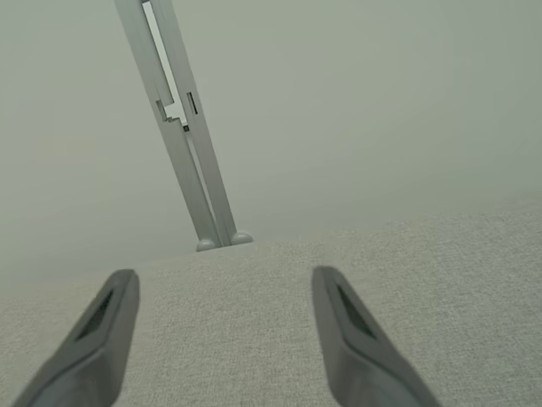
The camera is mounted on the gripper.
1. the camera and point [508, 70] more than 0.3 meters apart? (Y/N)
Y
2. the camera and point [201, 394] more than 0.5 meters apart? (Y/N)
N
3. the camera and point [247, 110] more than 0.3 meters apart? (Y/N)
Y
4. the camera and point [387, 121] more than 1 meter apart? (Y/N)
N
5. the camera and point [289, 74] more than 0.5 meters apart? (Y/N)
Y
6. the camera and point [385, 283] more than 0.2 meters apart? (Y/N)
Y
